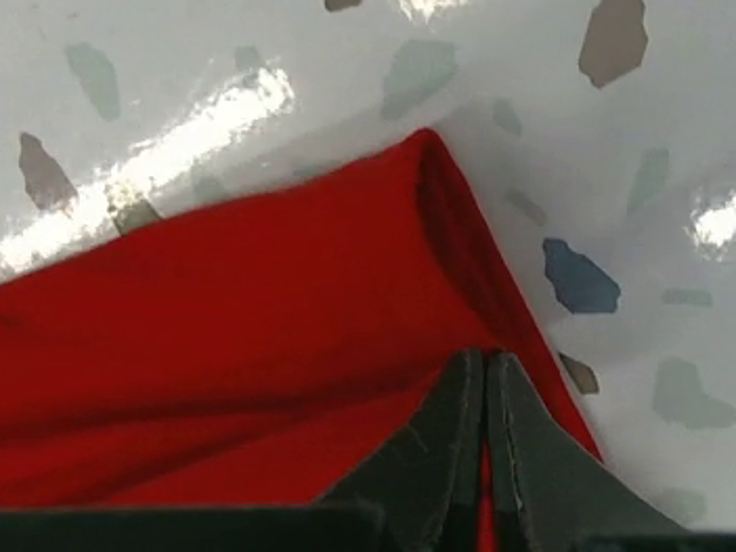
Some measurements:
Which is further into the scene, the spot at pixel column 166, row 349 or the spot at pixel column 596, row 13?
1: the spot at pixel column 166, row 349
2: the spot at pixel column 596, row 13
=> 1
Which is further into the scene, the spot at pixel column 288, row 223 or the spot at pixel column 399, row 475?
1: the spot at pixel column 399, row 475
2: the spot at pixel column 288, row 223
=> 2
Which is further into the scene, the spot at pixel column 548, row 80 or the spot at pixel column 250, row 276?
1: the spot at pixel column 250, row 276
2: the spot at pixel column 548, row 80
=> 1
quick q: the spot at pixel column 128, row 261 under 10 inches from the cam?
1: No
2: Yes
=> 2
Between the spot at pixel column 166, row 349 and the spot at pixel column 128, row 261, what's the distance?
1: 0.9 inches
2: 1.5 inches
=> 1
